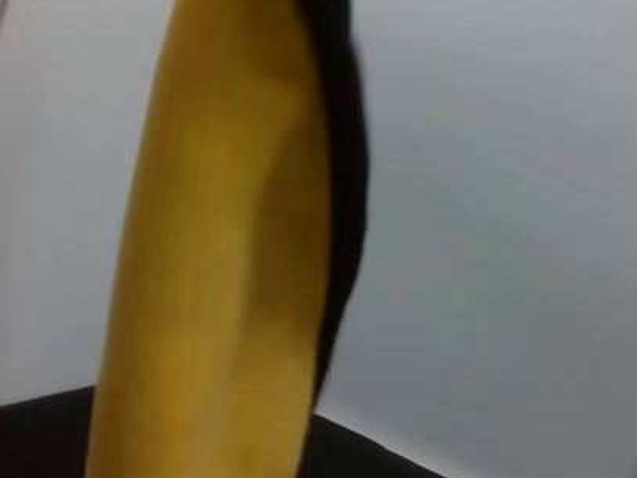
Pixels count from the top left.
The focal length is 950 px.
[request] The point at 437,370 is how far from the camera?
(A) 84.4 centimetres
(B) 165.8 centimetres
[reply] (A)
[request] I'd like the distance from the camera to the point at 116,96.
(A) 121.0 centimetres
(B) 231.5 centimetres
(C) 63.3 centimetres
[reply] (C)
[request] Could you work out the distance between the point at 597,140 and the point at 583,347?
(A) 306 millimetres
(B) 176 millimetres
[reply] (B)
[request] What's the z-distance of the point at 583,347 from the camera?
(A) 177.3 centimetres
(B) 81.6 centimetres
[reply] (B)
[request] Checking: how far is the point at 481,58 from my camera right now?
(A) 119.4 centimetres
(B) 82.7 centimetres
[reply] (B)
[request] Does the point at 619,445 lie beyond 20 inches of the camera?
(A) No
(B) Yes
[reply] (B)
